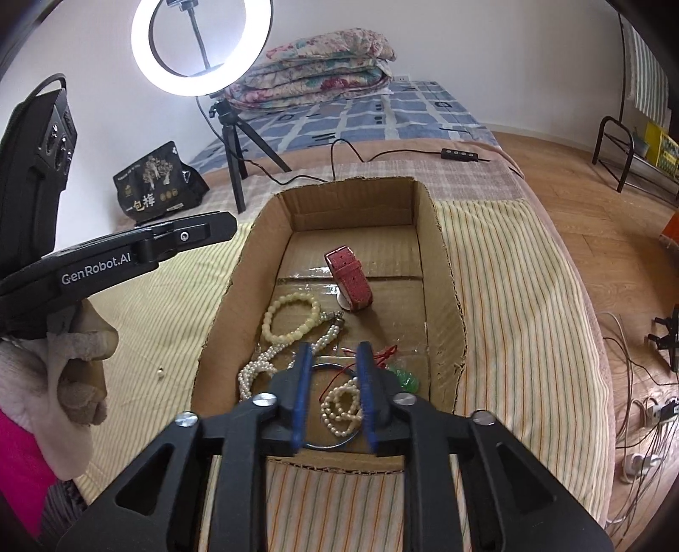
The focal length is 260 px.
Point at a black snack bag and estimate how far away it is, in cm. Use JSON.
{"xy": [156, 187], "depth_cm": 43.7}
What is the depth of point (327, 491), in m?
0.145
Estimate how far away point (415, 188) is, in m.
0.252
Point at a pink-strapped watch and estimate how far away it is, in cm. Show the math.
Pixel: (343, 263)
Opposite edges: (337, 283), (363, 273)
Size in pixels = √((363 − 337)² + (283 − 273)²) = 28 px
Real size ≈ 2.1 cm
Depth = focal length × real size / size in pixels = 260 × 2.1 / 28 = 19.5 cm
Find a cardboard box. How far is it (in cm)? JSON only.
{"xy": [385, 219], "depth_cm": 29.0}
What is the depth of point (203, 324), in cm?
26.8
